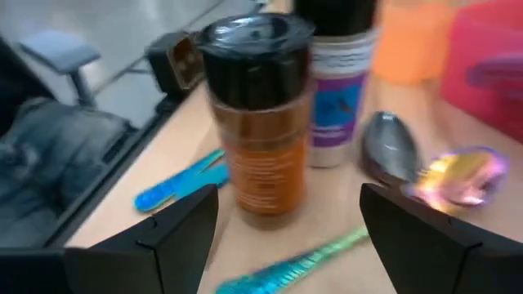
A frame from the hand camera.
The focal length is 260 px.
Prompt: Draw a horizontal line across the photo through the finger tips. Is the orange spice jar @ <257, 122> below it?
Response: No.

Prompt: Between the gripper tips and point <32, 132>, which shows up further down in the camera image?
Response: In the camera image, the gripper tips appear further down.

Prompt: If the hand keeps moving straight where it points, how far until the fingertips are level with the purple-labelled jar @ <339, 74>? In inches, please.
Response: About 1.7 inches, forward only.

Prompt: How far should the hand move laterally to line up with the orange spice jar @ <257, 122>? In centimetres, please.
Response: I'd say 1.3 centimetres to the left.

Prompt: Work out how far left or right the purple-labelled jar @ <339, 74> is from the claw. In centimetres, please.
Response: Close to 2.9 centimetres to the right.

